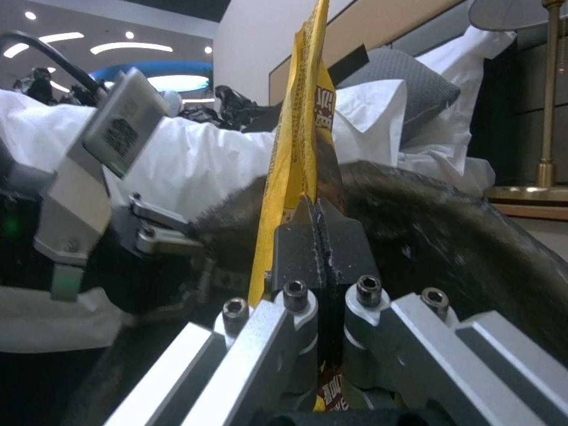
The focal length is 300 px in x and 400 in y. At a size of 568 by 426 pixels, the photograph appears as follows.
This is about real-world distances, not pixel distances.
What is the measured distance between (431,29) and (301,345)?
3.956 feet

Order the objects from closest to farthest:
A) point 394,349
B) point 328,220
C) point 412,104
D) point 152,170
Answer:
1. point 394,349
2. point 328,220
3. point 152,170
4. point 412,104

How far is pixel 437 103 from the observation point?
2.045 feet

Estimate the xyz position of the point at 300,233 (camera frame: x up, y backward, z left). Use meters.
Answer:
(-0.006, -0.123, -0.007)

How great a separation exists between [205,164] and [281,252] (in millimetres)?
295

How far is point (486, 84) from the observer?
75.5 centimetres

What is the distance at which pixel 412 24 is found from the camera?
1.116m

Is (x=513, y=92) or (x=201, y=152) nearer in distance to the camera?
(x=201, y=152)

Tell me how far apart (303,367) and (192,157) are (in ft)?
1.072

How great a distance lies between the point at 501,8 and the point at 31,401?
101.5 cm

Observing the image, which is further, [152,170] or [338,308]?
[152,170]

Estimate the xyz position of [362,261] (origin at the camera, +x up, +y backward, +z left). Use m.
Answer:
(-0.013, -0.107, -0.028)

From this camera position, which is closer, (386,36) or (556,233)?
(556,233)

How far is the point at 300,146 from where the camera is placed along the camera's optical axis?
0.158 meters

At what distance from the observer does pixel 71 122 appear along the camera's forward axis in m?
0.344

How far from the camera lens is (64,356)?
1.143ft

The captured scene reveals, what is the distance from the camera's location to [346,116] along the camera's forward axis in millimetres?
432

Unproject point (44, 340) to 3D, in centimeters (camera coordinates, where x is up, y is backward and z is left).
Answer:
(-10.6, -33.0, 26.5)

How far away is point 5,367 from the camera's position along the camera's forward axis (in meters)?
0.321

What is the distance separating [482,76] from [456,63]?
7.1 cm

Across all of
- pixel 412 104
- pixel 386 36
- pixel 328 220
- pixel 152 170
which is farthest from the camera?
pixel 386 36

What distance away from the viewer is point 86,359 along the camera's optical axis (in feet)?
1.179

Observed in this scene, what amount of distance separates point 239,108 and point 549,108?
104.6 centimetres
